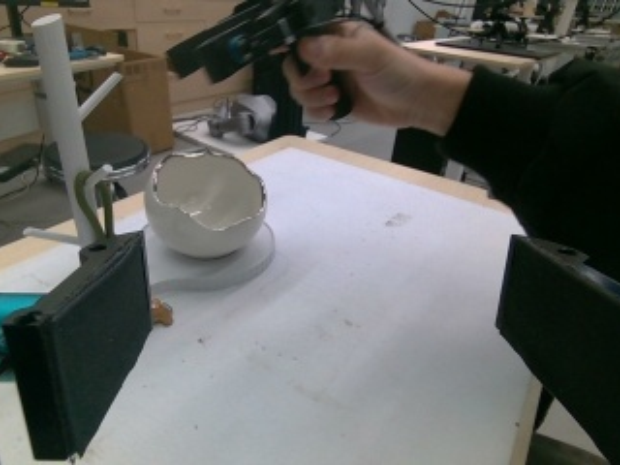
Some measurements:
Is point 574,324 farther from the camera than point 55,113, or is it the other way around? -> point 55,113
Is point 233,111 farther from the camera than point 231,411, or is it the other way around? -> point 233,111
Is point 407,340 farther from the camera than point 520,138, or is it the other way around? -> point 407,340
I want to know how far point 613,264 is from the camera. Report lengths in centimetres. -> 31.5 centimeters
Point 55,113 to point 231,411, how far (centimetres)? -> 26.7 centimeters
